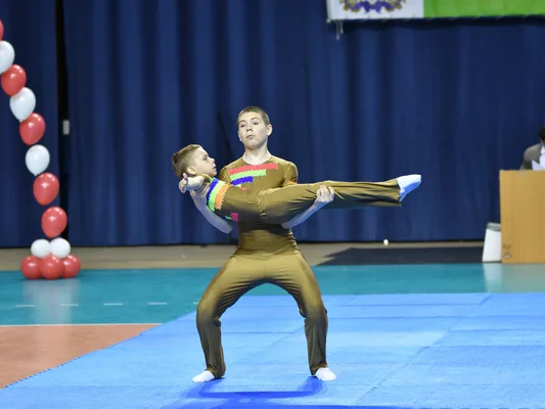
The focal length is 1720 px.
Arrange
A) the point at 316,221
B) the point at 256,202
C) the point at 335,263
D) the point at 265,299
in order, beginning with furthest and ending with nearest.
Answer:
the point at 316,221 → the point at 335,263 → the point at 265,299 → the point at 256,202

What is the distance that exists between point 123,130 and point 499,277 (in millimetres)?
7972

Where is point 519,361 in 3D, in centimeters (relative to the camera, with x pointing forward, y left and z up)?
(796, -115, -73)

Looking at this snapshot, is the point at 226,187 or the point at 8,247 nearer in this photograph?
the point at 226,187

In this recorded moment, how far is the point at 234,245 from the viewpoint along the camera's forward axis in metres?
21.0

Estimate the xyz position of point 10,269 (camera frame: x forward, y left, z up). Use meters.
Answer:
(17.46, 2.66, -0.66)

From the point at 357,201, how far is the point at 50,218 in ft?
29.8

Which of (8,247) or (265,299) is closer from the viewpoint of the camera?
(265,299)

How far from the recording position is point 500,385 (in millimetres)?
7048

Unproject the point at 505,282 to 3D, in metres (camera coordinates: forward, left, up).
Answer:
(13.68, -1.86, -0.62)

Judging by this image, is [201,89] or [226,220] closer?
[226,220]

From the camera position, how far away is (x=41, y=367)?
8.62 m

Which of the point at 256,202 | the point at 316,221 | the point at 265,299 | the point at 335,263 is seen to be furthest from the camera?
the point at 316,221

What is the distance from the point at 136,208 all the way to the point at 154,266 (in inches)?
151

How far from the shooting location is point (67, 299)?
44.0 feet

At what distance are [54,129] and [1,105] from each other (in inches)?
32.8

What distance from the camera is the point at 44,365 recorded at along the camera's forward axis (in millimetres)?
8712

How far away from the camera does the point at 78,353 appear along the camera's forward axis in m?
9.27

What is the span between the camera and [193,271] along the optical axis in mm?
16315

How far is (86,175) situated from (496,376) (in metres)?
14.4

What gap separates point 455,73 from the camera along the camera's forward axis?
788 inches

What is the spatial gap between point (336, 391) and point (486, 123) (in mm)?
13247

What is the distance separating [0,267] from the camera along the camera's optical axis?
1788 centimetres
